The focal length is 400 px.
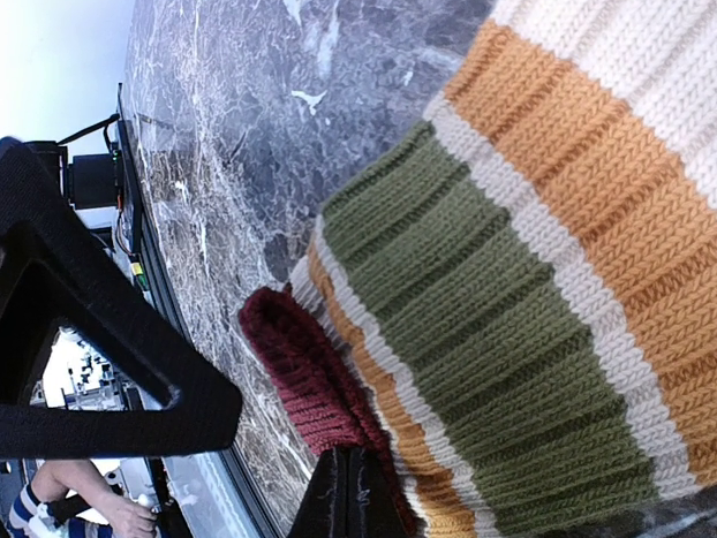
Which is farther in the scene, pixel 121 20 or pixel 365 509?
pixel 121 20

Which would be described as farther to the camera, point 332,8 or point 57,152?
point 57,152

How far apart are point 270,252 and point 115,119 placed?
1.544ft

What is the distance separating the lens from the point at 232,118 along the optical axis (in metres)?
0.14

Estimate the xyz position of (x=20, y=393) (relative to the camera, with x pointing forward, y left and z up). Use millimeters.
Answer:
(81, 97, -36)

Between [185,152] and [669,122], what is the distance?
8.43 inches

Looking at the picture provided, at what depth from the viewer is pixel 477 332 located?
61mm

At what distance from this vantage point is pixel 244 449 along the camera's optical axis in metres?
0.19

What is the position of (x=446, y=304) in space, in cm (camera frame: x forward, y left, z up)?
(6.5, -1.5, -0.6)

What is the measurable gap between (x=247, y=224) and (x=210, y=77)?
78 mm

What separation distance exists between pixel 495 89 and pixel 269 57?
8.9 centimetres

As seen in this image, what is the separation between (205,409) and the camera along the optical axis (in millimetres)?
80

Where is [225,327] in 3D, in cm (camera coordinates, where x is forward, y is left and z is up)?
(17.5, 6.2, -2.7)

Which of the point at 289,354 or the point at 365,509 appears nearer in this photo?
the point at 365,509

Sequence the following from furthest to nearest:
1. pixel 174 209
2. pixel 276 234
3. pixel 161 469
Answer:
pixel 161 469 > pixel 174 209 > pixel 276 234

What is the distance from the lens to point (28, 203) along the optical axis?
0.198ft

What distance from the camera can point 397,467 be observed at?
0.265 ft

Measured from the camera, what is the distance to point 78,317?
96 mm

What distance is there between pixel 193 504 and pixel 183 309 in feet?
1.03

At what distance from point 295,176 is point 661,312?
0.10 m

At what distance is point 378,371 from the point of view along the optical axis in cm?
7.8

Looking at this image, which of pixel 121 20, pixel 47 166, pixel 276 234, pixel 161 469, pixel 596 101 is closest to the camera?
pixel 596 101

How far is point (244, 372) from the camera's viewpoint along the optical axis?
0.17 metres
